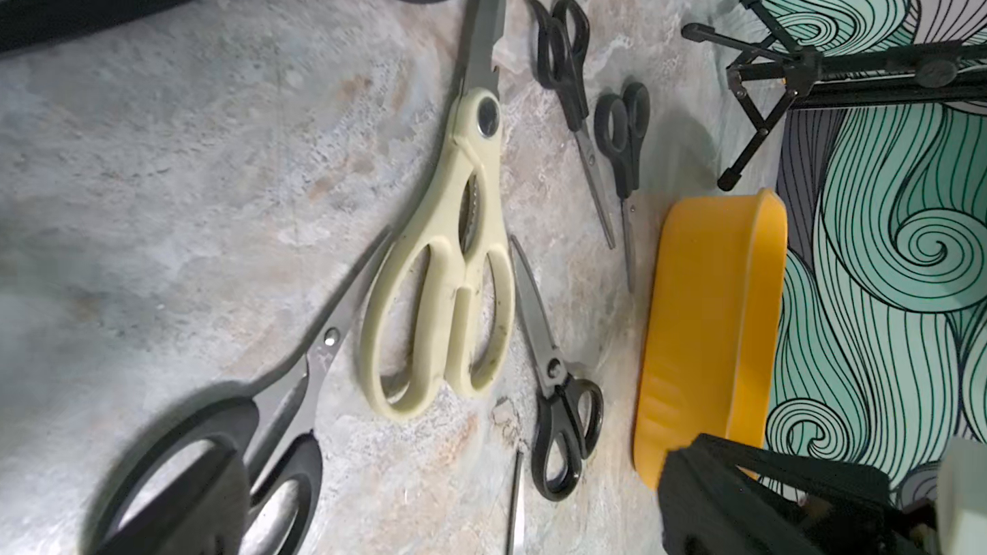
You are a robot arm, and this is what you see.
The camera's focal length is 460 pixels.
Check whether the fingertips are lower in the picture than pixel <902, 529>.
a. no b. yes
a.

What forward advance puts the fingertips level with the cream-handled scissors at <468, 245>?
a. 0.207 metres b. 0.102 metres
b.

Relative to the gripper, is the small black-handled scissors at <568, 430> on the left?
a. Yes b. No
b.

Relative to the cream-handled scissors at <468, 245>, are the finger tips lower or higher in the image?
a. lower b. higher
a.

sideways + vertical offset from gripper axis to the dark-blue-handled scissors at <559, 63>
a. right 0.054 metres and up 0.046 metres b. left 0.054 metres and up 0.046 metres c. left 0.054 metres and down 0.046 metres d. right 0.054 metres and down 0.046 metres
a.

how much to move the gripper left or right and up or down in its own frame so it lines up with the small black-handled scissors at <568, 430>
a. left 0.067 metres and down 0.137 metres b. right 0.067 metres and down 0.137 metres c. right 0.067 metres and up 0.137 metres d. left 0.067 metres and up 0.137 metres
b.

